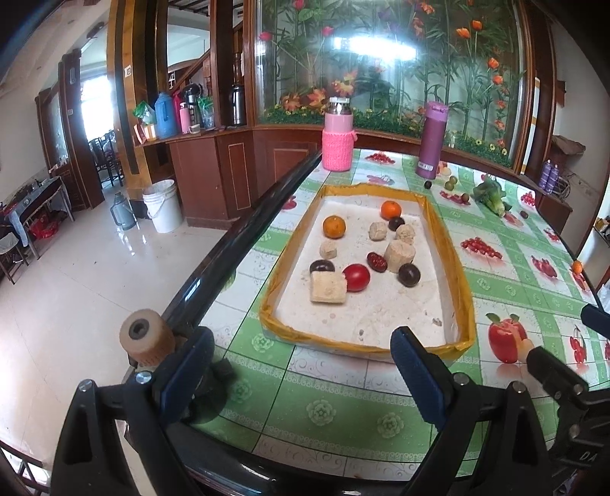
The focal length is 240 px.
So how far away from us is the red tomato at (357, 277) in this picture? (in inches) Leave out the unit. 9.4
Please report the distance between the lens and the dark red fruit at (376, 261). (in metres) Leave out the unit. 0.270
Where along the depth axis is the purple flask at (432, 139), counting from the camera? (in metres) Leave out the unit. 0.484
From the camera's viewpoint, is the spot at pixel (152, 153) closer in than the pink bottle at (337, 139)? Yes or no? no
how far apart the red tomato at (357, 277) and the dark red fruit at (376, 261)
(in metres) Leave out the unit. 0.048
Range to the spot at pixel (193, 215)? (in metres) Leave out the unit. 1.670
